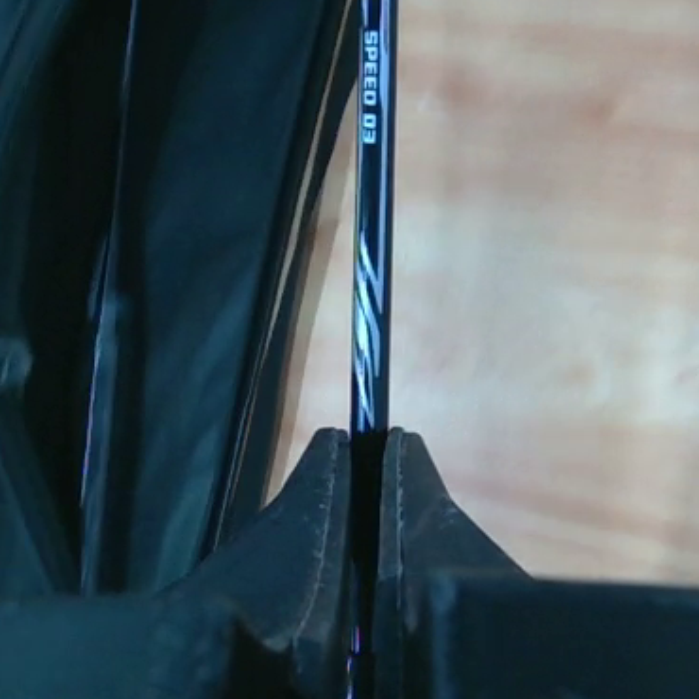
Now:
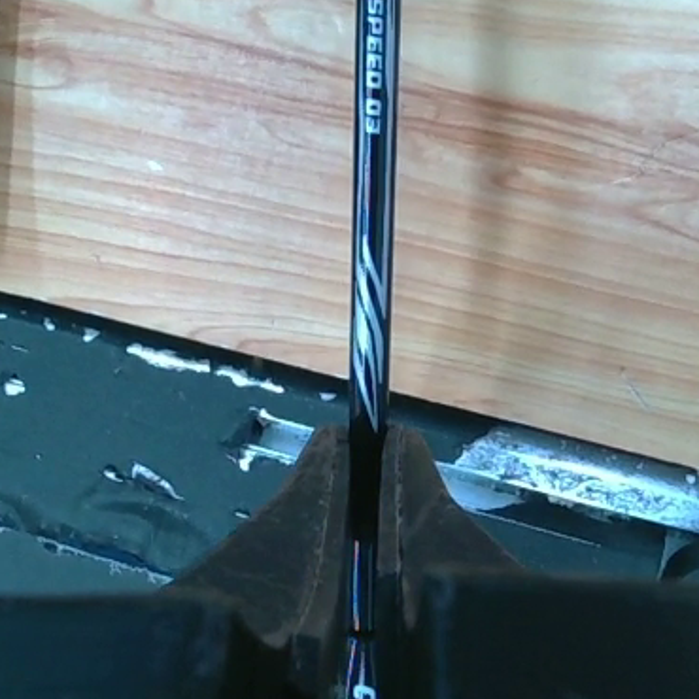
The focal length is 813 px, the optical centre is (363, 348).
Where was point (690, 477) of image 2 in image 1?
out of view
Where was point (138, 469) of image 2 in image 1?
out of view
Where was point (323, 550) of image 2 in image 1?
on the gripper
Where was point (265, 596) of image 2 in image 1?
on the gripper
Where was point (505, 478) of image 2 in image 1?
out of view
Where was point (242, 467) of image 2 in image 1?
out of view
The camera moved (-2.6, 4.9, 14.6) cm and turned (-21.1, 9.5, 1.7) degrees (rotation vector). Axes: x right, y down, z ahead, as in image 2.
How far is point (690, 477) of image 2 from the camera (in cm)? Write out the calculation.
Same point in image 1: out of view, so can't triangulate
Estimated depth ~ 18.2 cm
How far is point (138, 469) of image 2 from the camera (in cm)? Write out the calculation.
Same point in image 1: out of view, so can't triangulate
Estimated depth ~ 20.9 cm
